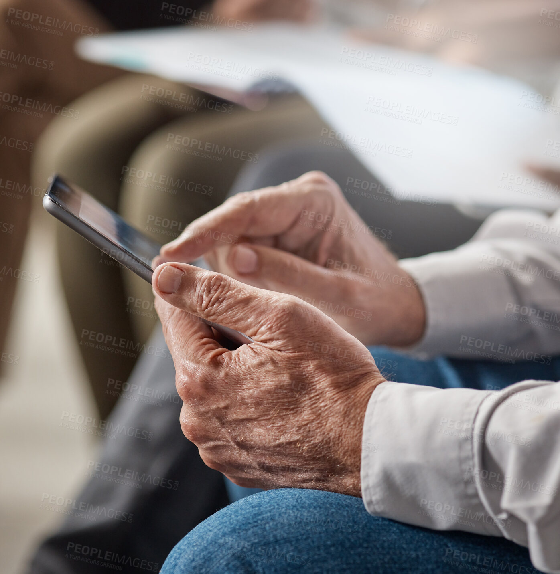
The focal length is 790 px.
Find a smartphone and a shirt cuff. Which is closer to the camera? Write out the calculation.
Smartphone: at (111, 235), depth ~ 42.8 cm
Shirt cuff: at (423, 457), depth ~ 38.3 cm
Depths: 38.3 < 42.8
Closer: shirt cuff
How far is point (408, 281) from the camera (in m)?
0.550
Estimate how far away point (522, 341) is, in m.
0.531
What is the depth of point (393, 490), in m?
0.384
